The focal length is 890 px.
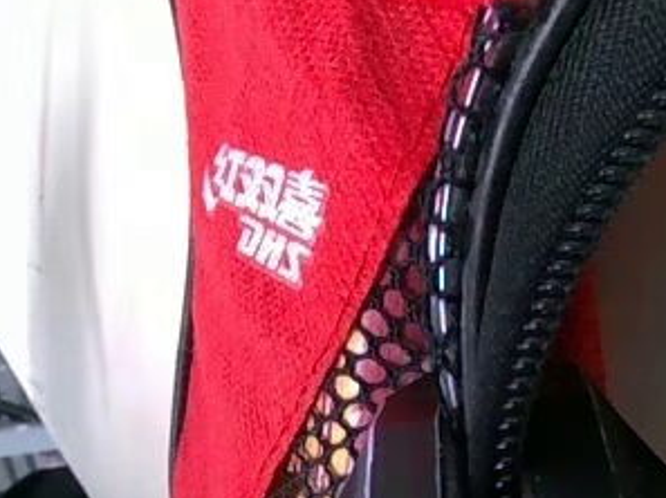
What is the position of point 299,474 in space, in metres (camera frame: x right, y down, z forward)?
(-0.004, 0.030, 0.117)

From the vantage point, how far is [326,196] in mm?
111

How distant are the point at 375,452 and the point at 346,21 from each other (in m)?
0.056

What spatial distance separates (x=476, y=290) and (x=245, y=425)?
0.064 meters

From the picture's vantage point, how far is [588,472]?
0.066 m

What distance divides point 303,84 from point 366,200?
19 mm

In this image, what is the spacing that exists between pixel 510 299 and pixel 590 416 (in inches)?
0.49

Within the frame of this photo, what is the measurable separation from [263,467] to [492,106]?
70 mm

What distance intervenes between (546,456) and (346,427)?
0.044 metres

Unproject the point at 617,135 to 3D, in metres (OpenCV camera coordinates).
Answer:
(0.021, -0.008, 0.066)

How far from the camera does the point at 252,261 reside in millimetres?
127

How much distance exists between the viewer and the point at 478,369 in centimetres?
7.3

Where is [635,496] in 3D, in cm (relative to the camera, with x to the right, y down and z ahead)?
(2.3, 1.9, 6.4)

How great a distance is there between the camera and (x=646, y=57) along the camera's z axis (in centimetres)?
6.4

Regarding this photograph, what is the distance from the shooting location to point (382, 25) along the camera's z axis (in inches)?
4.22

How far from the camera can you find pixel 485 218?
0.238 ft

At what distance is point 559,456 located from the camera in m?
0.068

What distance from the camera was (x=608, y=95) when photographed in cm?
6.5
